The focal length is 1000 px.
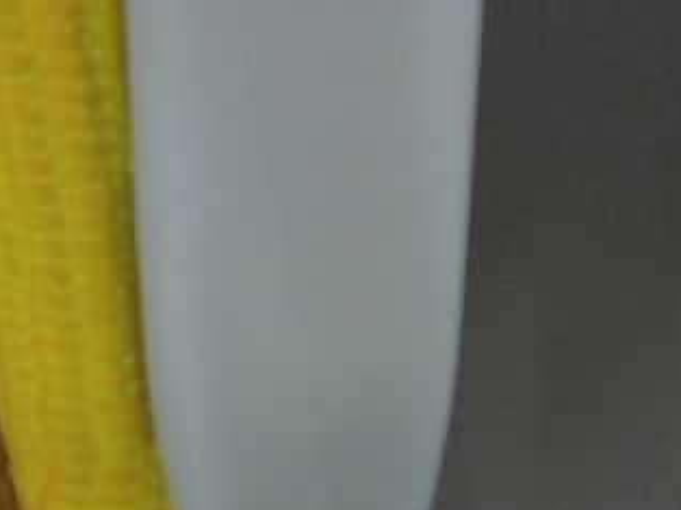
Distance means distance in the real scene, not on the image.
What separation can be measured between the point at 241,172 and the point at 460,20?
2.7 centimetres

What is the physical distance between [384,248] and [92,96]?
0.036 m

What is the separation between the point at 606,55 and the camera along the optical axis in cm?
17.2

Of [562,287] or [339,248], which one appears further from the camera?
[562,287]

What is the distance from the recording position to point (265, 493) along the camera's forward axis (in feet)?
0.367

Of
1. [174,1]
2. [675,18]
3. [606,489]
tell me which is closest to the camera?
[174,1]

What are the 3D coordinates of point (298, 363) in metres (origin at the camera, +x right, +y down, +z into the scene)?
(-0.005, 0.011, 0.107)

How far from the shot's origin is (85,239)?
112 millimetres

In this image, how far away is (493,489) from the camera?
0.194 metres

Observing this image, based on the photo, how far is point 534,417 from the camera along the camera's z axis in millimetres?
190

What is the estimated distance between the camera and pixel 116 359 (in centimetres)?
11.8

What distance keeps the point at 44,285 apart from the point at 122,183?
1.6 centimetres

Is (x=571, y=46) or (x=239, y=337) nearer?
(x=239, y=337)

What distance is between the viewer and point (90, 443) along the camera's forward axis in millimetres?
122

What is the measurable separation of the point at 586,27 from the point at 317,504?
97 millimetres

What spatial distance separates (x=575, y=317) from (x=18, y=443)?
0.101 m

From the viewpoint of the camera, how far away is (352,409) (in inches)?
4.34

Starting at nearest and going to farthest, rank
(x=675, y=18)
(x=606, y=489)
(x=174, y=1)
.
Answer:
(x=174, y=1), (x=675, y=18), (x=606, y=489)

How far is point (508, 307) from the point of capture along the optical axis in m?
0.184

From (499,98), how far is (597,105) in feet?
0.052

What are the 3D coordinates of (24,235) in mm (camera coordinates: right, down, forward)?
(-37, -2, 114)

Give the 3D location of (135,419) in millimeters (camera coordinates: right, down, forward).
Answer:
(-25, 20, 121)
